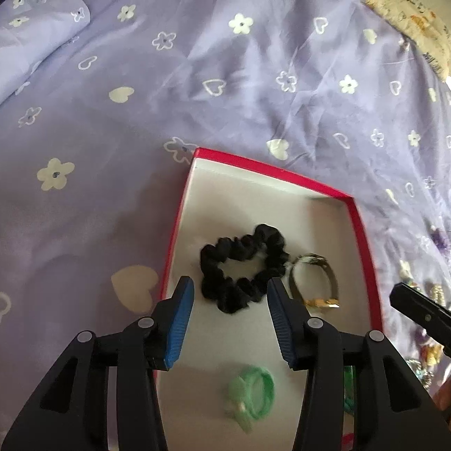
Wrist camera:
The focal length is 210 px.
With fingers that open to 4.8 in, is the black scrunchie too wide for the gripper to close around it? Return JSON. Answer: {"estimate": false}
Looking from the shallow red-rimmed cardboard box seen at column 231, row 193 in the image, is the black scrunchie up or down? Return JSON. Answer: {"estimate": "down"}
